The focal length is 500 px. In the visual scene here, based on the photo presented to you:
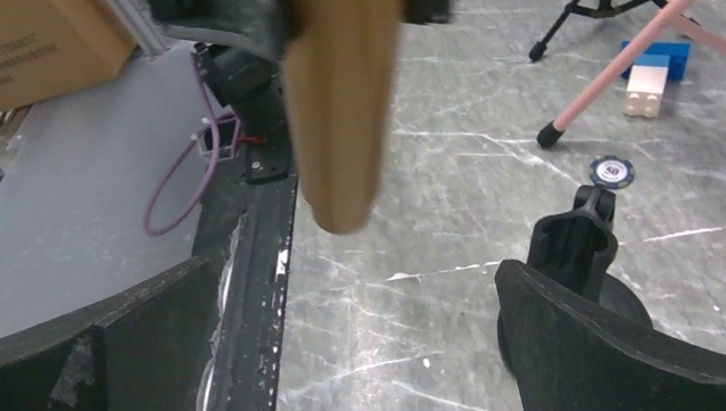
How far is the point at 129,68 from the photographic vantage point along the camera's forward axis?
86.8cm

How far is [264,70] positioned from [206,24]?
429mm

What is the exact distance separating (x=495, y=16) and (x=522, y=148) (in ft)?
0.812

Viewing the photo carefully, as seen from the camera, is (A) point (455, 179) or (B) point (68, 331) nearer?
(B) point (68, 331)

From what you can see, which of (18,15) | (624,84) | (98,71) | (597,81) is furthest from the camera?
(98,71)

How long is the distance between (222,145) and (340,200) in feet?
1.717

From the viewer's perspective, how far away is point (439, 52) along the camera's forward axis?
0.653 metres

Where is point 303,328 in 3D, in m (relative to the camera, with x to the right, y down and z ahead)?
(-0.056, 0.115, 0.463)

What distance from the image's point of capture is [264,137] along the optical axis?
627mm

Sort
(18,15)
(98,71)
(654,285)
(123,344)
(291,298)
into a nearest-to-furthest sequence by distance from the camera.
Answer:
(123,344), (654,285), (291,298), (18,15), (98,71)

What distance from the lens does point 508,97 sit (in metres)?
0.568

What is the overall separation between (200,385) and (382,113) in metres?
0.392

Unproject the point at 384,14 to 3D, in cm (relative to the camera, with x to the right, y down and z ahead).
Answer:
(0.5, -4.4, 11.4)

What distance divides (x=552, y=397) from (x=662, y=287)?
35.1 cm

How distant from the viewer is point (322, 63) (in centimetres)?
12.0

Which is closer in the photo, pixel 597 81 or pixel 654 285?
pixel 654 285

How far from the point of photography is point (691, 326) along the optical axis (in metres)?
0.367

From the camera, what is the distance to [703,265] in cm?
39.1

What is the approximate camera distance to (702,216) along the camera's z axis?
1.363 feet

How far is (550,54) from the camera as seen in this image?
591 mm

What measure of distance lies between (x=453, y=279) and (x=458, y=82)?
274 mm

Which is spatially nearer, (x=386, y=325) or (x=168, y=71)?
(x=386, y=325)

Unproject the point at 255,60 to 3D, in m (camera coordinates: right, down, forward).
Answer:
(-0.118, -0.159, 0.546)
